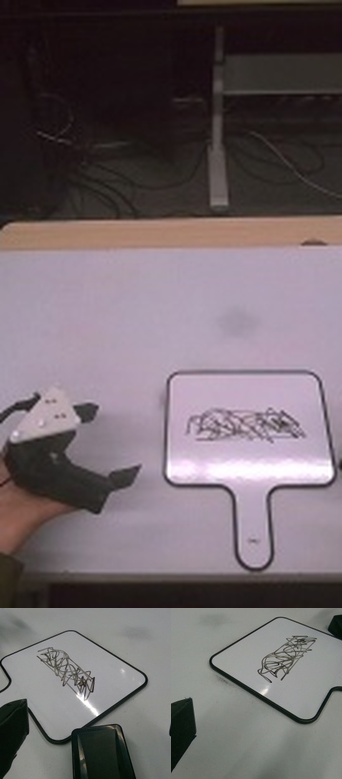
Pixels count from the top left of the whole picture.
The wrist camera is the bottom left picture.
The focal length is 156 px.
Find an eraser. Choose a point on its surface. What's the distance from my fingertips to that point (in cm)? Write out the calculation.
Where the fingertips would meet: at (95, 702), depth ~ 11.2 cm
Eraser: at (100, 752), depth ~ 13.2 cm
Forward = object depth - fingertip depth = 13.2 - 11.2 = 2.0 cm
Right of the fingertips ~ 0.6 cm
Down from the fingertips ~ 4.4 cm
Distance = sqrt(forward**2 + right**2 + down**2) = sqrt(2.0**2 + 0.6**2 + 4.4**2) = 4.9 cm
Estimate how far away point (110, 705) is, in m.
0.193
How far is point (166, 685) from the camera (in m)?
0.212
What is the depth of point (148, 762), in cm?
15.0
